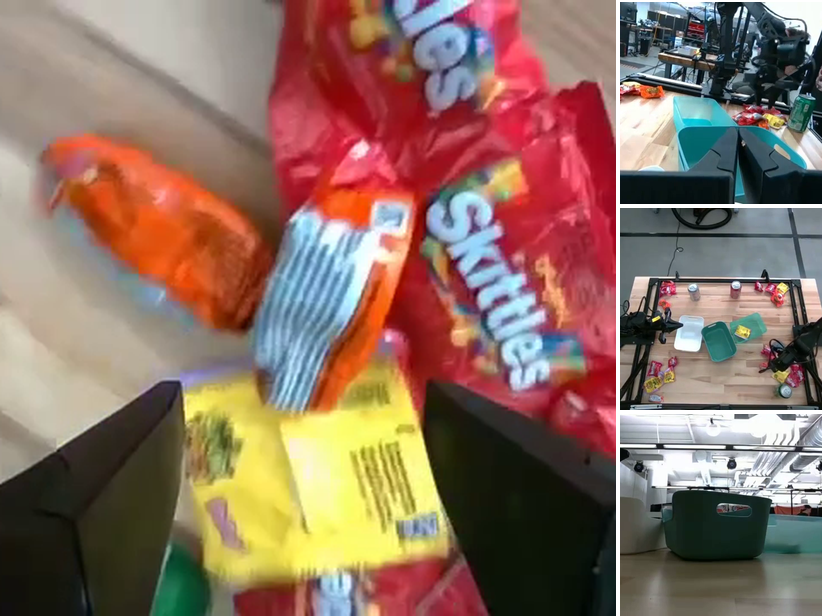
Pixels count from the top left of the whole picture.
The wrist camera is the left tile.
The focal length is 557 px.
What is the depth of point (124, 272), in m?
0.153
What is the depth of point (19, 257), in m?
0.175
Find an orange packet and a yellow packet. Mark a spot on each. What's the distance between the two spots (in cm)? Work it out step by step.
Orange packet: at (159, 226), depth ≈ 14.5 cm
Yellow packet: at (317, 471), depth ≈ 16.9 cm
Gap in the image plane ≈ 8.3 cm
Depth gap = 16.9 − 14.5 = 2.4 cm
Straight-line distance = √(gap in the image plane² + depth gap²) = √(8.3² + 2.4²) = 8.6 cm
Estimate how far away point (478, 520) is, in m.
0.085
